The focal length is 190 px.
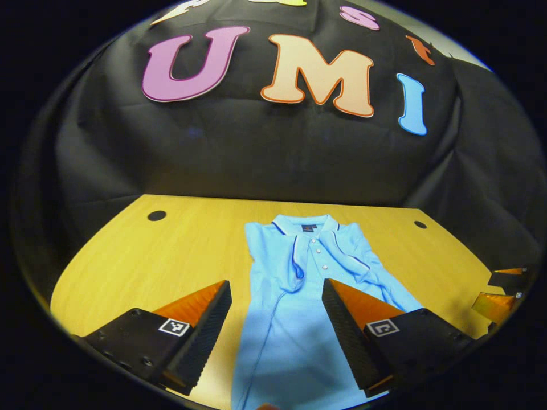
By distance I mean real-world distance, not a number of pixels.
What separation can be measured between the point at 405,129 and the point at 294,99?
389mm

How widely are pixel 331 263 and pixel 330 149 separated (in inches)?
13.43

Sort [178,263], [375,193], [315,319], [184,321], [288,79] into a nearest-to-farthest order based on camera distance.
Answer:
[184,321] → [315,319] → [178,263] → [288,79] → [375,193]

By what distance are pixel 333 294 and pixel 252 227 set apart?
278 mm

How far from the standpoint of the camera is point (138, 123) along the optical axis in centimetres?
34.5

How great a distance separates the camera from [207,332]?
7.3 cm

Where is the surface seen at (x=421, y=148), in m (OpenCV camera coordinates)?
(0.541, -0.240, 0.476)

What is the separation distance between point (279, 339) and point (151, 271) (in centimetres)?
23.7

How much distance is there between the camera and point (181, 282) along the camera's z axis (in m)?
0.240

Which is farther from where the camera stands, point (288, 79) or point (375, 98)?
point (375, 98)

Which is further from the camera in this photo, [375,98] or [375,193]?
[375,193]

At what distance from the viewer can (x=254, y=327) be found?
0.180 m

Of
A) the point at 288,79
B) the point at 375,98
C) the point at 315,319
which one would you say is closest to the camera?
the point at 315,319

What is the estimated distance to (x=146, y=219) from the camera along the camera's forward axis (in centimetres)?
37.5

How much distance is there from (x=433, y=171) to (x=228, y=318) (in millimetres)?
883

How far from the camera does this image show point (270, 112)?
1.298 feet

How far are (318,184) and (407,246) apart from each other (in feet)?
1.065

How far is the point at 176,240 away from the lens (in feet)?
1.082

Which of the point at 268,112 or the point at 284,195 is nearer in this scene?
the point at 268,112

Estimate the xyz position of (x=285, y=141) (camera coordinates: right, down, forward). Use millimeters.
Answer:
(31, -186, 443)

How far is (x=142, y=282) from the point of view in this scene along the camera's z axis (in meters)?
0.216

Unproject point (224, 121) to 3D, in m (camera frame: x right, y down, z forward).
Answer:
(-0.121, -0.235, 0.394)

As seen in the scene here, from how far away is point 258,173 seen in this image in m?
0.485
